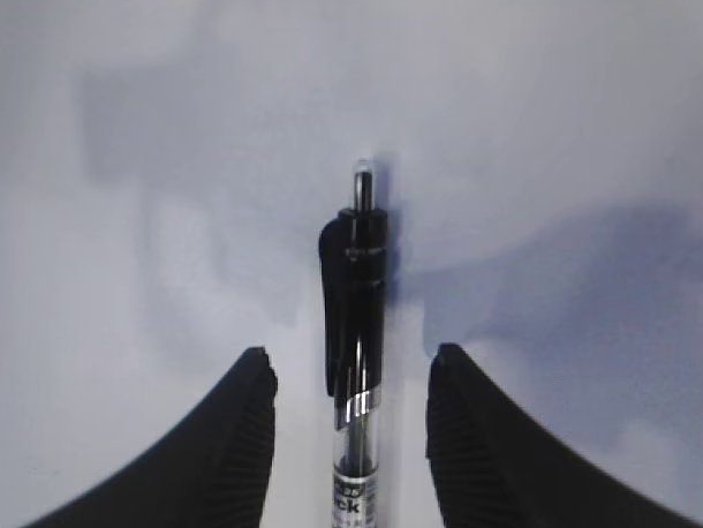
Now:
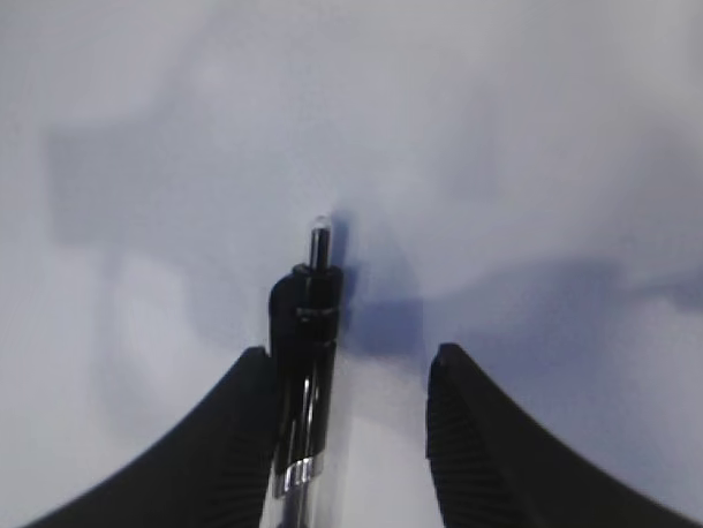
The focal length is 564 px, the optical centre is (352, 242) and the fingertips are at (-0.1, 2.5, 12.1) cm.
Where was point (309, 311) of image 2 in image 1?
[357, 251]
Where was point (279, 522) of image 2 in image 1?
[342, 454]
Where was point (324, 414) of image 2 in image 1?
[377, 350]
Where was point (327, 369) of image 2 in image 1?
[378, 307]
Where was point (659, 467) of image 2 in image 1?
out of view
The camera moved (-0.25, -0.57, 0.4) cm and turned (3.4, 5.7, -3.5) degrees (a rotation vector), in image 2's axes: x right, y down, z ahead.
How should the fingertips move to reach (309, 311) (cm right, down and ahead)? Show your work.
In image 1: (357, 251)
Lens distortion: small
With the camera's turn undone = (357, 251) rotated by (-3.4, -5.7, 3.5) degrees = (299, 283)
Parallax in y = 283 − 311 = -28 px
Pixels from centre = 283 − 242 = 41 px
Depth = (focal length × move down − pixels from centre × move ahead) ÷ parallax = (564 × (-0.57) − 41 × 0.4) ÷ (-28) = (-321.48 − 16.4) ÷ (-28) = -337.88 ÷ (-28) = 12.1 cm
Right of the camera = (x − centre x) × depth ÷ focal length = (309 − 352) × 12.1 ÷ 564 = -0.9 cm
Down from the camera = (y − centre y) × depth ÷ focal length = (311 − 242) × 12.1 ÷ 564 = 1.5 cm
Offset = (right, down, depth) − fingertips = (-0.9, 1.5, 12.1) − (-0.1, 2.5, 12.1) = (-0.8, -1.0, 0.0) cm
Between the fingers? maybe
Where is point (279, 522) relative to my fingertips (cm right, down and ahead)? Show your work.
In image 1: (342, 454)
Lens distortion: small
With the camera's turn undone = (342, 454) rotated by (-3.4, -5.7, 3.5) degrees = (270, 492)
Parallax in y = 492 − 522 = -30 px
Pixels from centre = 492 − 242 = 250 px
Depth = (focal length × move down − pixels from centre × move ahead) ÷ parallax = (564 × (-0.57) − 250 × 0.4) ÷ (-30) = (-321.48 − 100) ÷ (-30) = -421.48 ÷ (-30) = 14.0 cm
Right of the camera = (x − centre x) × depth ÷ focal length = (279 − 352) × 14.0 ÷ 564 = -1.8 cm
Down from the camera = (y − centre y) × depth ÷ focal length = (522 − 242) × 14.0 ÷ 564 = 7.0 cm
Offset = (right, down, depth) − fingertips = (-1.8, 7.0, 14.0) − (-0.1, 2.5, 12.1) = (-1.7, 4.5, 1.9) cm
Between the fingers? no
